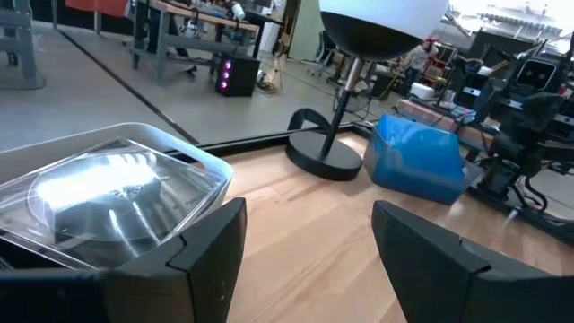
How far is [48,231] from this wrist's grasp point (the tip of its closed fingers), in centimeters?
19.0

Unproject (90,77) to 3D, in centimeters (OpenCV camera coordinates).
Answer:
(-201.6, -87.8, 291.0)

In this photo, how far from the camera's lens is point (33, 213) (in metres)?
0.196

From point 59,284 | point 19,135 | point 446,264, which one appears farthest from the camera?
point 19,135

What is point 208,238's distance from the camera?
0.235 feet

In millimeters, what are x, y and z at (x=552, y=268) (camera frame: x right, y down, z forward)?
(443, 176, 486)

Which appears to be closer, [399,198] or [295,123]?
[399,198]

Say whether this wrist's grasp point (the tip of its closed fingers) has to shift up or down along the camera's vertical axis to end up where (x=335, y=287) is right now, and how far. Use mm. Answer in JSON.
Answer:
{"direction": "down", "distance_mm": 118}

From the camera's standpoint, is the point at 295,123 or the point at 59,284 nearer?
the point at 59,284

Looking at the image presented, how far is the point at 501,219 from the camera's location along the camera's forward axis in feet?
1.977

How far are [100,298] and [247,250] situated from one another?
31.3 cm

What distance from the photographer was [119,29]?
437.4cm

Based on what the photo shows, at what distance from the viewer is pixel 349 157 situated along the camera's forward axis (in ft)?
1.970

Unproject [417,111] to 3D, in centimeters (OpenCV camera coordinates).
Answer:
(70.2, -28.9, 158.6)

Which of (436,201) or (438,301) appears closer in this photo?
(438,301)

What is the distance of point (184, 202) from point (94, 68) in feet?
12.146

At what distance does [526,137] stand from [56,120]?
258.5 centimetres

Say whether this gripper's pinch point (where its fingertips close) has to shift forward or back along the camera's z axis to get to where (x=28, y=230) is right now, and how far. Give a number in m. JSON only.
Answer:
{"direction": "forward", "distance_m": 0.076}

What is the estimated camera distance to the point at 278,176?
1.660ft

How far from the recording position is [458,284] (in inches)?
2.45

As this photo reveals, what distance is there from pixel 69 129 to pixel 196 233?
243.2 centimetres

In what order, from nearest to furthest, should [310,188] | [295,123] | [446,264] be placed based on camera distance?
[446,264]
[310,188]
[295,123]

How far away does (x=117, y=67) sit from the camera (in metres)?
3.408

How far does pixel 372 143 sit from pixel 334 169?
15.9cm

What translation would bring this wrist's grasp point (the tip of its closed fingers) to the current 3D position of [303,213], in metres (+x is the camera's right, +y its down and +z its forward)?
(0.011, 0.054, 0.320)

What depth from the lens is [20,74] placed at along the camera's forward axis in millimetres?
2496

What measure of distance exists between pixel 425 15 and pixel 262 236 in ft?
1.255
